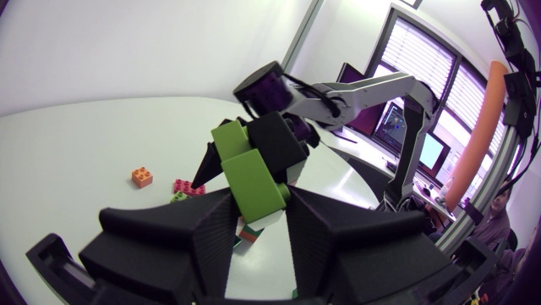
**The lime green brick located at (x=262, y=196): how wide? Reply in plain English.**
The real width of the lime green brick located at (x=262, y=196) is roughly 2.0 cm.

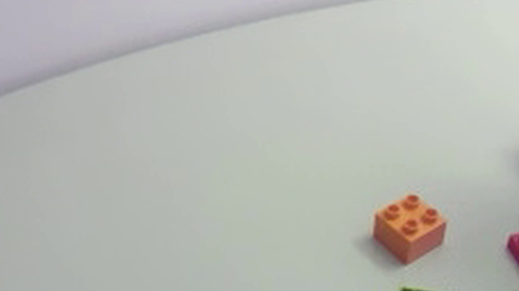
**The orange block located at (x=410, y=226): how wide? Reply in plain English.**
The real width of the orange block located at (x=410, y=226) is roughly 3.5 cm.

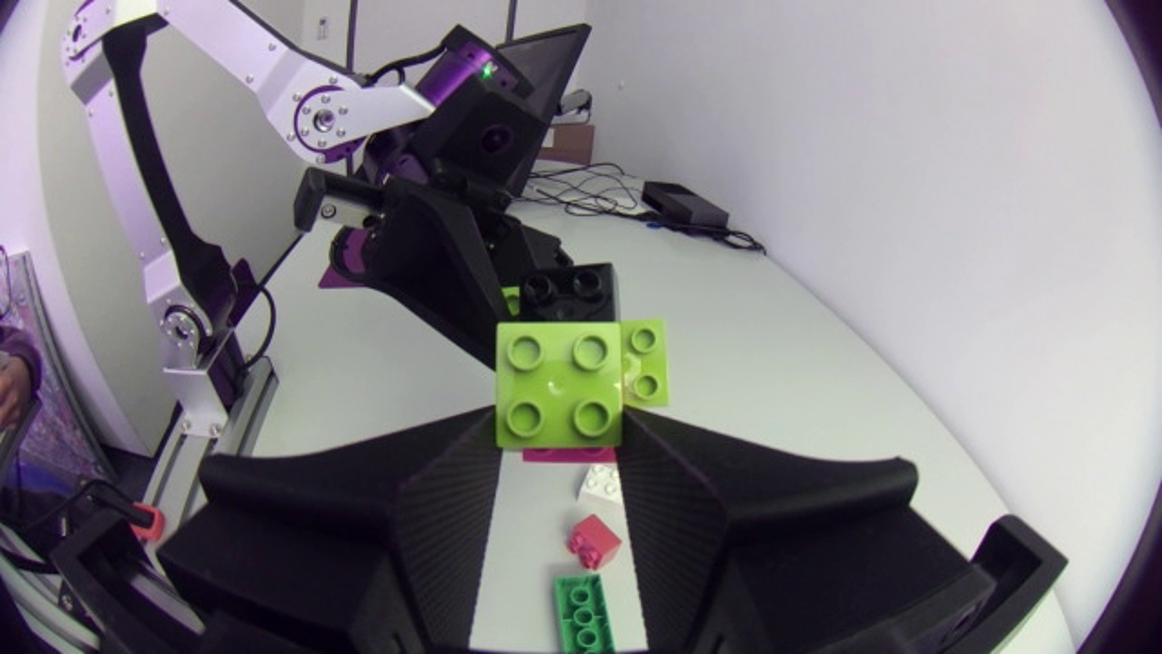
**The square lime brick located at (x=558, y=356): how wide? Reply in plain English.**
The real width of the square lime brick located at (x=558, y=356) is roughly 3.3 cm.

